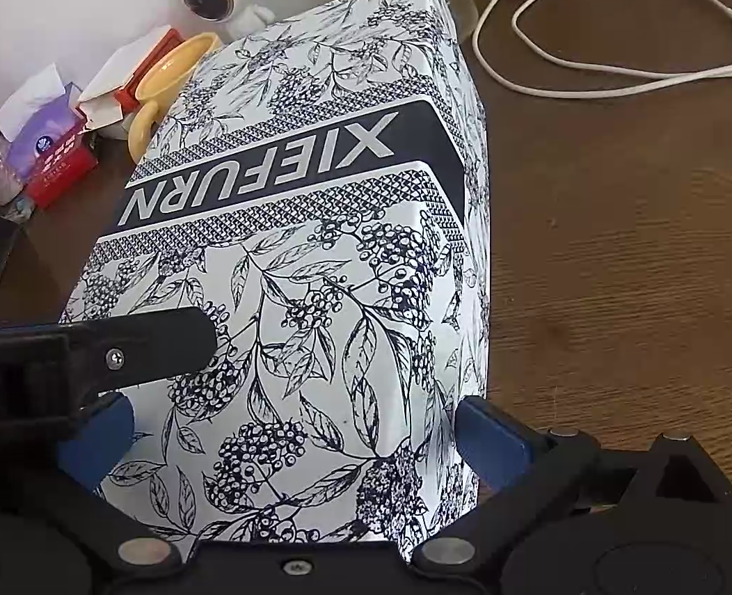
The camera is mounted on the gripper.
Operator: does the surface at (217, 19) sit closer to the lens than the surface at (374, 239) does
Robot: No
Operator: does the surface at (392, 163) sit closer to the lens than the surface at (410, 388) does
Robot: No
Operator: does the surface at (167, 469) sit closer to the lens than the surface at (140, 280) does
Robot: Yes
Operator: Estimate depth: the surface at (376, 193). Report lengths in inches.
Robot: 6 inches
Operator: For the log: distance between the surface at (167, 469) and the surface at (376, 193)? Report lengths in inches.
Robot: 4 inches
Operator: Find the real distance, not the image one, between the surface at (374, 239) and the surface at (140, 280). Report lengths in inches.
Robot: 3 inches
